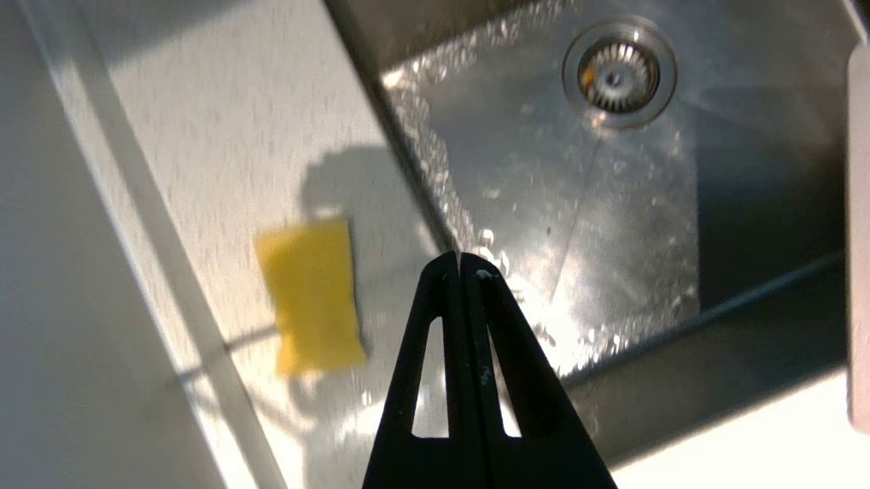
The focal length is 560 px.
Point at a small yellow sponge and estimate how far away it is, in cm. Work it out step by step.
Position in the image: (306, 259)
Opposite edges: (299, 227), (325, 370)
Apparent span = √((325 - 299)² + (370 - 227)²) = 145 px
Physical span ≈ 9.4 cm
Depth = focal length × physical span / apparent span = 560 × 9.4 / 145 = 36.3 cm
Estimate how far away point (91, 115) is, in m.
0.32
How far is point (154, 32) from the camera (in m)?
0.37
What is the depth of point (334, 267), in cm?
35.4
